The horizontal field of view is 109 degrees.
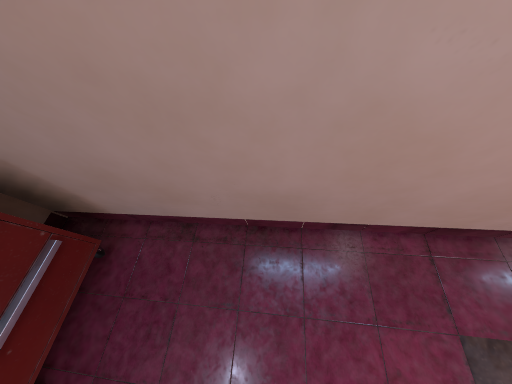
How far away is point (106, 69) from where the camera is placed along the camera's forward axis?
0.32m

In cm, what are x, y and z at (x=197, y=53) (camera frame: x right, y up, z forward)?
(-9.0, 21.4, 28.2)

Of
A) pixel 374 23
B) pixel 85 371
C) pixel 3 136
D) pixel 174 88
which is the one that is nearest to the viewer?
pixel 374 23

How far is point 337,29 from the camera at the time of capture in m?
0.24

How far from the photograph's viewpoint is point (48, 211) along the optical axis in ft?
3.62

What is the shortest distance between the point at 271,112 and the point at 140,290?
3.541 feet

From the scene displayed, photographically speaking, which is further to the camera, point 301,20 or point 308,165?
point 308,165

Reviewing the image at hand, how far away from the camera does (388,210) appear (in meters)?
0.72

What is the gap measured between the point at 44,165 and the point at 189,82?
0.69 metres

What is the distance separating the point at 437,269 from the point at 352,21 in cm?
109.5

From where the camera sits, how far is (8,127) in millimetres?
471

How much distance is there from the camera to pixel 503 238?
34.09 inches

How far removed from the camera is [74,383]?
0.79 m

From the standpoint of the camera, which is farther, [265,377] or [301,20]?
[265,377]

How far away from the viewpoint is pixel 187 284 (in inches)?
36.48

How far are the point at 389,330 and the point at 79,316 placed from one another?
1.45 metres

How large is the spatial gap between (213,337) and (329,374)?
492 millimetres

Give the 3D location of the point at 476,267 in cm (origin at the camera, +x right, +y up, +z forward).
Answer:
(99.7, -34.1, 82.4)

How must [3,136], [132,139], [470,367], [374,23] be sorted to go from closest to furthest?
[374,23] → [132,139] → [3,136] → [470,367]

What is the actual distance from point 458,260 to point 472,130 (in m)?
0.83

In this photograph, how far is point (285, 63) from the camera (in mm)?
284

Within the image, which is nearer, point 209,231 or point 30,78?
point 30,78

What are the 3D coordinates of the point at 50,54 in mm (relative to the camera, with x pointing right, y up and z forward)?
(-340, 227, 301)
